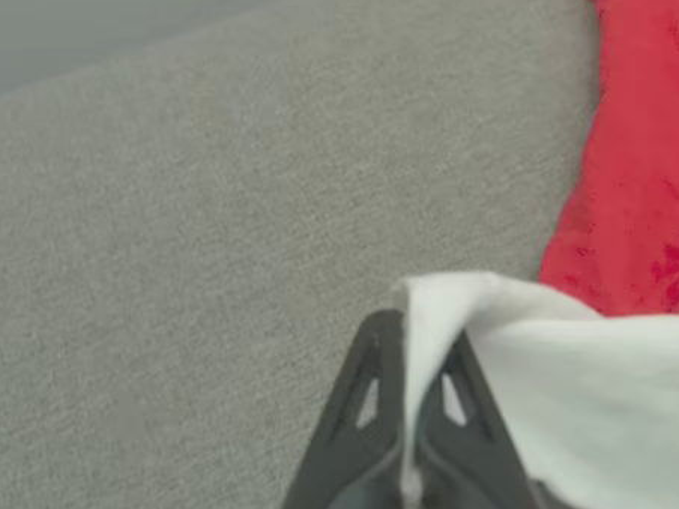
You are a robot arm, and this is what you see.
<question>Estimate the real-world distance between the spot at x=242, y=311 and the spot at x=510, y=27. Reply in plain English.</question>
<answer>~19.8 centimetres</answer>
<question>How far does the camera sit from the spot at x=111, y=203? Reply in plain English.</question>
<answer>33.0 centimetres, roughly.</answer>
<question>What is the distance between the camera and the spot at x=510, y=27? Reply in plain English.</question>
<answer>36.5 centimetres from the camera.</answer>
<question>Estimate the distance from the camera to the spot at x=262, y=454. Reply in plain English.</question>
<answer>Close to 25.8 centimetres.</answer>
<question>Roughly how far is the spot at x=200, y=487 from the spot at x=262, y=454 in the actual scene? Reply in plain English.</question>
<answer>Somewhere around 2.4 centimetres.</answer>
<question>What's the length of the vector from the spot at x=666, y=284 to the spot at x=585, y=364? Reply in plain English.</question>
<answer>My estimate is 16.4 centimetres.</answer>
<question>What's the camera depth reading for the spot at x=242, y=311? Reply in plain English.</question>
<answer>Maybe 28.9 centimetres.</answer>
